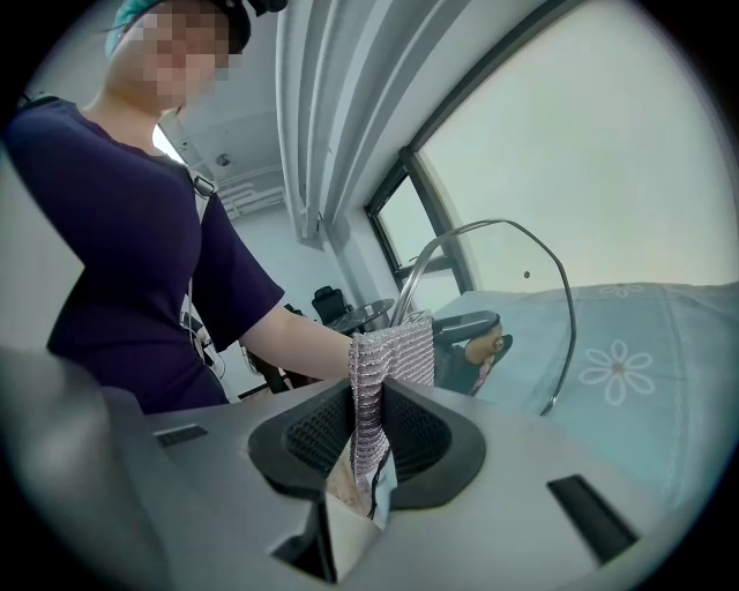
Prompt: depth from camera for the spot at pixel (322, 301)
(in feet)
Response: The spot at pixel (322, 301) sits about 8.8 feet away.

Prompt: How far is the spot at pixel (392, 195) from me, looking through this camera? (in feet)
Response: Somewhere near 5.1 feet.

Prompt: Now find how far the spot at pixel (392, 195) is from the spot at pixel (322, 301). (in feet)
Response: Close to 6.0 feet.

Prompt: How much larger is the depth of the spot at pixel (289, 225) than that of the spot at pixel (377, 152)? (in feet)
Response: 5.6 feet.

Prompt: What's the camera depth reading for the spot at pixel (319, 293)? (in feet)
Response: Roughly 9.1 feet from the viewpoint.

Prompt: Please compare the spot at pixel (337, 282) and the spot at pixel (364, 257) and say which is nearer to the camera.
Response: The spot at pixel (364, 257) is nearer the lens.

